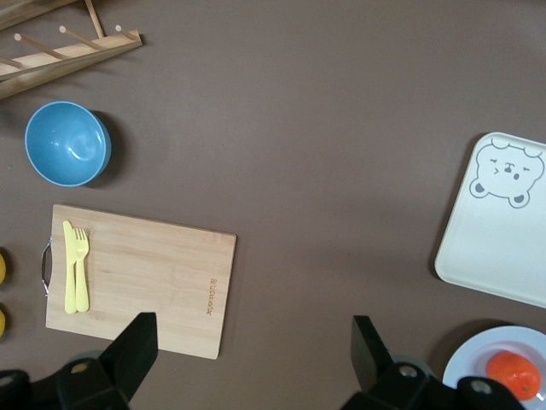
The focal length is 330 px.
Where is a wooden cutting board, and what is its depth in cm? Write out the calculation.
Location: (167, 269)
Endpoints: (52, 267), (226, 297)
Span in pixels = √((226 - 52)² + (297 - 267)²) = 177 px
True span ≈ 32.5 cm
Depth = focal length · true span / span in pixels = 330 · 32.5 / 177 = 60.6 cm
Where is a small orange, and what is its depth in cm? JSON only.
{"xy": [508, 367], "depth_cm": 55.6}
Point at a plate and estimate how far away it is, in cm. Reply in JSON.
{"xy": [525, 342], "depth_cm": 57.7}
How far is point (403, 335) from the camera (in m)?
0.603
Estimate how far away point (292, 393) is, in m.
0.628
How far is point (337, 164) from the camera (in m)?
0.565
